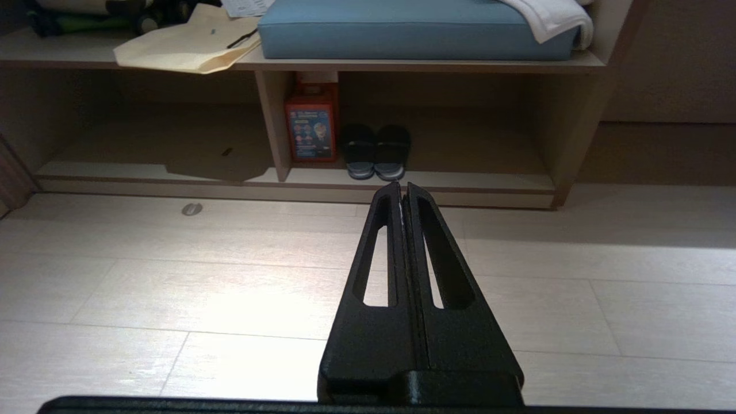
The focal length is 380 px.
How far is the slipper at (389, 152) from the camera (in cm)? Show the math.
Physical size ≈ 10.1 cm
Opposite edges: (375, 151), (408, 154)
Size in pixels = sqrt((408 - 375)^2 + (154 - 151)^2) = 33 px
Distance = focal length * physical size / size in pixels = 380 * 10.1 / 33 = 116.3 cm
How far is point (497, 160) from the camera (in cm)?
116.3
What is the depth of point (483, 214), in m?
1.091
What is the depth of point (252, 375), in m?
0.749
